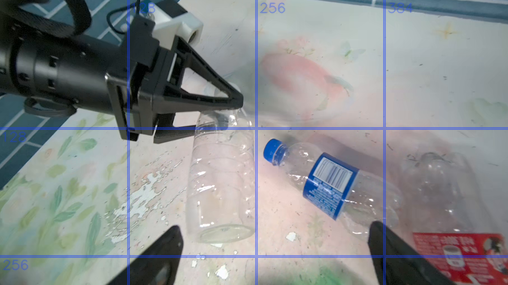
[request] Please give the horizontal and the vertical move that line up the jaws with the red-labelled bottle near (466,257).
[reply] right: 14.8 centimeters; down: 6.1 centimeters
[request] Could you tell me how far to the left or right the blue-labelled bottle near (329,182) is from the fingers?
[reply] right: 5.9 centimeters
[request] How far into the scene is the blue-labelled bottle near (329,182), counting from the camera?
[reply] approximately 19.5 centimeters
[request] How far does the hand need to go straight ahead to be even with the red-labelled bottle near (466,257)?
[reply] approximately 2.3 centimeters
